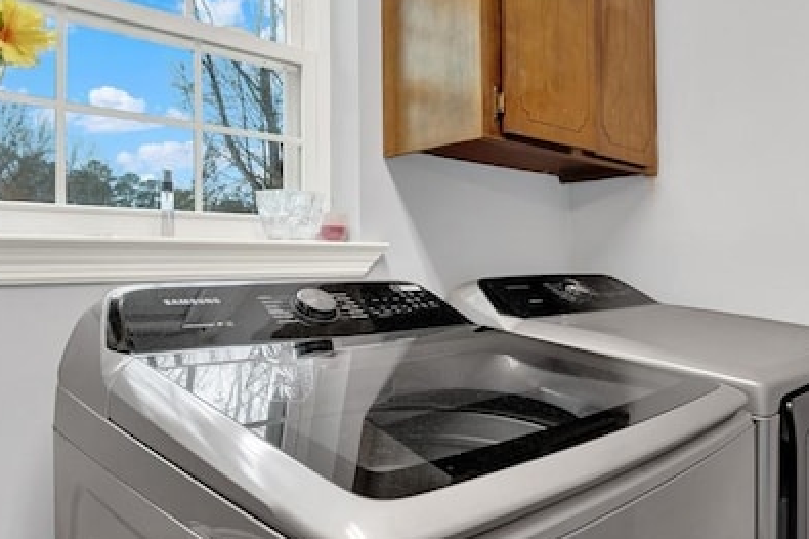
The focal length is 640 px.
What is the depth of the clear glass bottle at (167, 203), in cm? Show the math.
Opposite edges: (167, 169), (167, 236)
Real size ≈ 14.9 cm
Size in the image = 236 - 169 = 67 px
Distance = focal length × real size / size in the image = 640 × 14.9 / 67 = 142.3 cm
